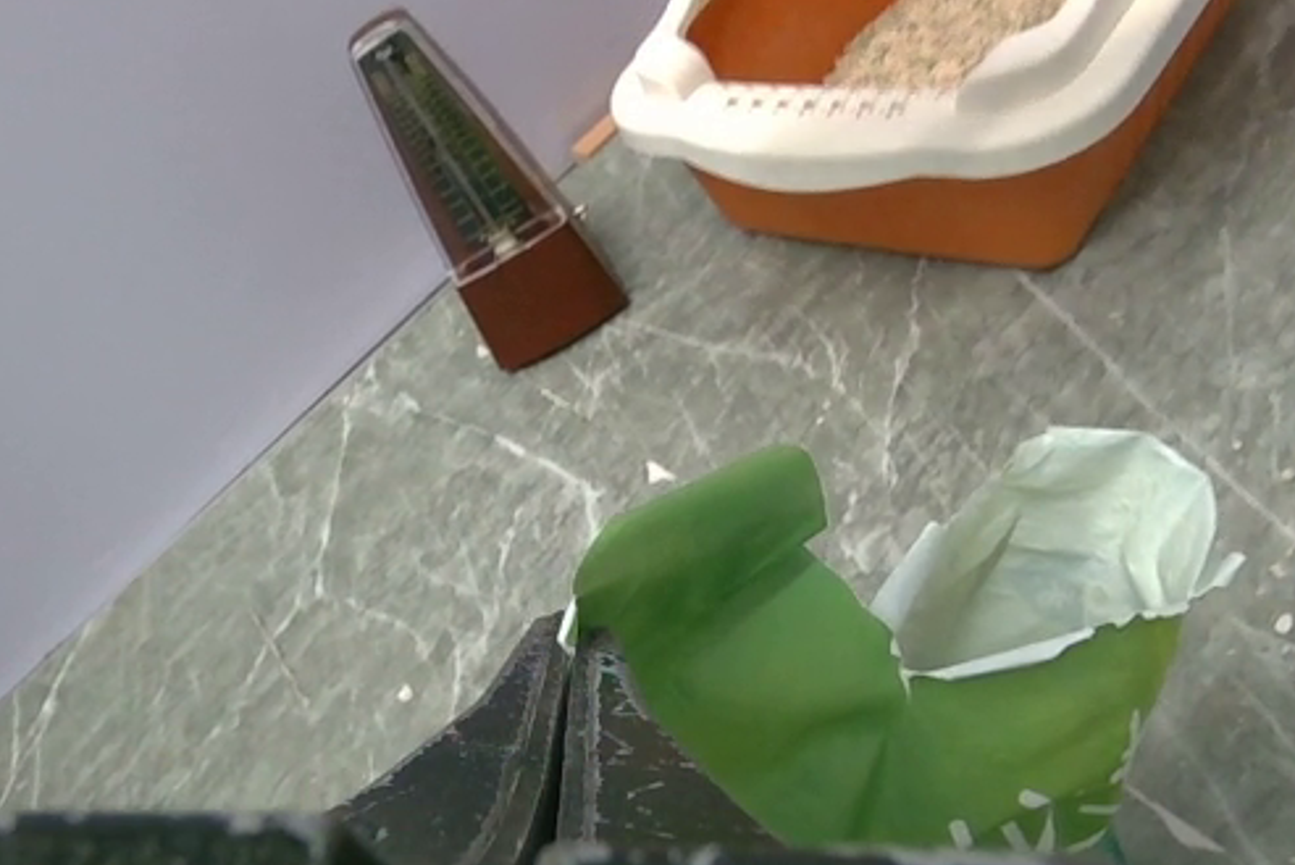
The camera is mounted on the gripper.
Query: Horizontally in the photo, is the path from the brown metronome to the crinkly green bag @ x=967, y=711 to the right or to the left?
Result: Right
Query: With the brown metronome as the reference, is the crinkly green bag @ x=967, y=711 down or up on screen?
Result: Down
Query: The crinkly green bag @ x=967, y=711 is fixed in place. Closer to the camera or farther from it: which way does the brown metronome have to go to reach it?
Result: Closer
